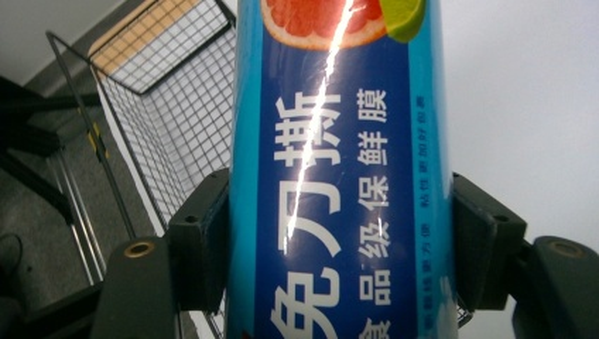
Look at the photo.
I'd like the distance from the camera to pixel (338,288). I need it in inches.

2.4 in

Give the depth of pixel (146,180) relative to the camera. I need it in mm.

264 mm

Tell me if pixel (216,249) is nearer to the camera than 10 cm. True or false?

true

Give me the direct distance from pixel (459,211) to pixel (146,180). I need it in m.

0.253 m

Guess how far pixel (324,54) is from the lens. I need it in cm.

6.7 cm

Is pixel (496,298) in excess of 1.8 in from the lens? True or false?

true

